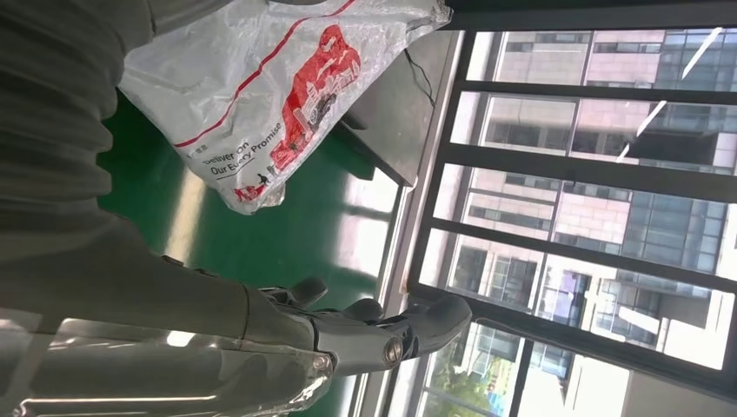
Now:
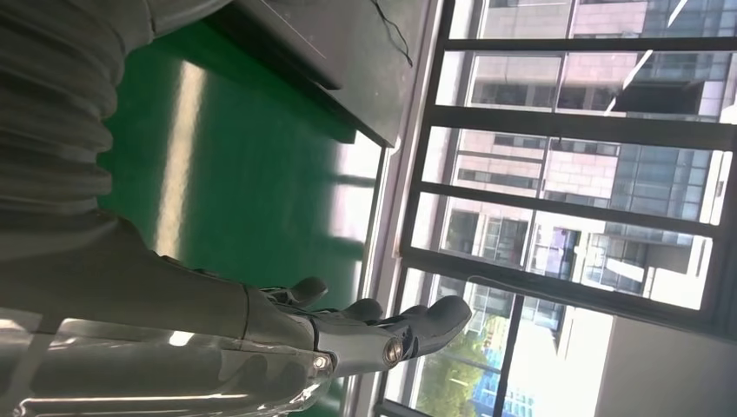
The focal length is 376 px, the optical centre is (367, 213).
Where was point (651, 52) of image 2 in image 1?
[664, 103]
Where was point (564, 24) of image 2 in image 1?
[578, 72]
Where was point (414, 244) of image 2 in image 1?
[421, 280]
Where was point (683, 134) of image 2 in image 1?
[696, 184]
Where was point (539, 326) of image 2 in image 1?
[546, 372]
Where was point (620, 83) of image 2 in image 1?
[633, 130]
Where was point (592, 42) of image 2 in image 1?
[605, 89]
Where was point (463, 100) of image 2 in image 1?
[477, 139]
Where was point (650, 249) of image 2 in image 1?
[664, 299]
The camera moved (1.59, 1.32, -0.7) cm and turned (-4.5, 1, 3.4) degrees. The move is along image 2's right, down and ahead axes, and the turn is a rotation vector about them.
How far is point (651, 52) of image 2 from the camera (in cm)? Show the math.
In image 1: (664, 103)
Lens distortion: small
Without the rotation = (664, 103) rotated by (4.5, -1, -3.4) degrees = (654, 54)
Shift in x = 654 − 651 = 3 px, too small to triangulate
Depth ≈ 288.2 cm
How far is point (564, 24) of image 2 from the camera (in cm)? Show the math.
In image 1: (578, 72)
Lens distortion: small
Without the rotation = (578, 72) rotated by (4.5, -1, -3.4) degrees = (567, 26)
Shift in x = 567 − 564 = 3 px, too small to triangulate
Depth ≈ 315.1 cm
